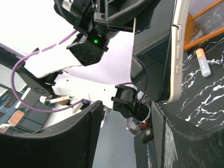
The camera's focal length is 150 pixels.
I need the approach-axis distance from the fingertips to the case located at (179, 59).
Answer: 1.1 centimeters.
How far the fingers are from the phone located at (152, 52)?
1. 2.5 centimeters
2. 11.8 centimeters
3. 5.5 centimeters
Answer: 3.
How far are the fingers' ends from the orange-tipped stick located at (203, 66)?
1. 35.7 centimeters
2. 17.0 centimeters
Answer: 1.
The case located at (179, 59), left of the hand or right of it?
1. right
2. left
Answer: 1.
